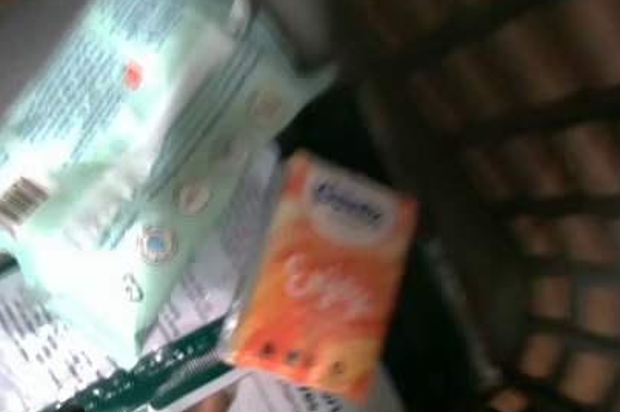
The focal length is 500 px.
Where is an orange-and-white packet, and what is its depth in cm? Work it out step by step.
Pixel: (308, 335)
Edge pixels: (294, 380), (362, 177)
Size in the image = √((362 − 294)² + (380 − 177)²) = 214 px
True size ≈ 7.2 cm
Distance = focal length × true size / size in the image = 500 × 7.2 / 214 = 16.8 cm
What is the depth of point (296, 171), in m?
0.166
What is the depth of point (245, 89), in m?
0.162
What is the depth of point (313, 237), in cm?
16.3
